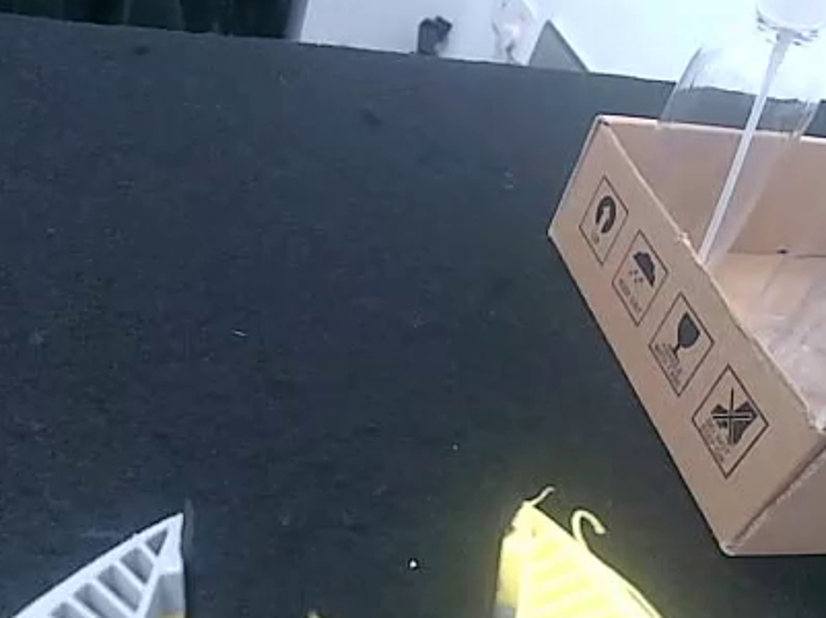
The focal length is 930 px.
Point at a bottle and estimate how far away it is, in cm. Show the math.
Position in the image: (752, 83)
Edge pixels: (724, 42), (818, 101)
Size in the image = √((818 - 724)² + (101 - 42)²) = 111 px
True size ≈ 3.6 cm
Depth = focal length × true size / size in the image = 930 × 3.6 / 111 = 30.2 cm
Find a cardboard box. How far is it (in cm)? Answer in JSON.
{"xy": [783, 485], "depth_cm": 23.9}
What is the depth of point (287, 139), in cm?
37.3
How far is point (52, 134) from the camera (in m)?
0.35
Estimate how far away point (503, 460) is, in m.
0.27
